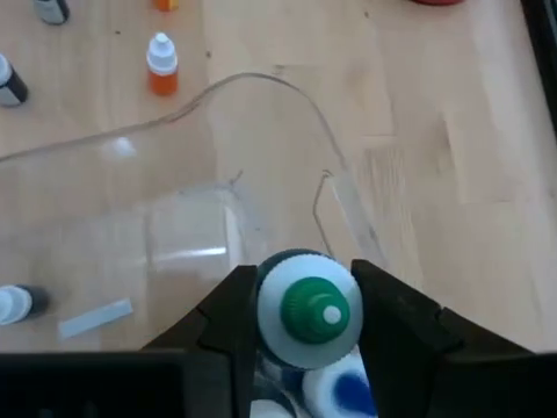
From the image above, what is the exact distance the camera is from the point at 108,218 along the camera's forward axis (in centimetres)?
21.9

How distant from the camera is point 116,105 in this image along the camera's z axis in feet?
0.770

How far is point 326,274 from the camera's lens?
9.2 cm

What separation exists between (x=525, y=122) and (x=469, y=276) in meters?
0.152

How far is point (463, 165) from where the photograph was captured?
29.9 cm

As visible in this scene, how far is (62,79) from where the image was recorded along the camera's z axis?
0.228 metres

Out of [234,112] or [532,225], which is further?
[532,225]

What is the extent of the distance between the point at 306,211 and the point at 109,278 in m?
0.130

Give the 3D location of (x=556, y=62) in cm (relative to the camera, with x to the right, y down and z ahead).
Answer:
(24.9, -13.2, 34.0)

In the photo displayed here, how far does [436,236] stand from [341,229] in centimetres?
7.6

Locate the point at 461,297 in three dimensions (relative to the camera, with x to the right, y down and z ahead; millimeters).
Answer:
(132, 64, 272)

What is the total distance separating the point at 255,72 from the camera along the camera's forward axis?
0.873ft

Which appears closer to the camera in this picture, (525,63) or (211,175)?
(211,175)

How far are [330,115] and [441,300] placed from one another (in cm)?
15.5

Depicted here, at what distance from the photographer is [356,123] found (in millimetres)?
280

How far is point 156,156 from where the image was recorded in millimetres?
234

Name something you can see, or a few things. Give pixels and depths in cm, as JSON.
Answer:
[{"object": "green-capped bottle", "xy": [309, 308], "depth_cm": 8.4}]

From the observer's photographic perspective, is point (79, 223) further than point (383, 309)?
Yes
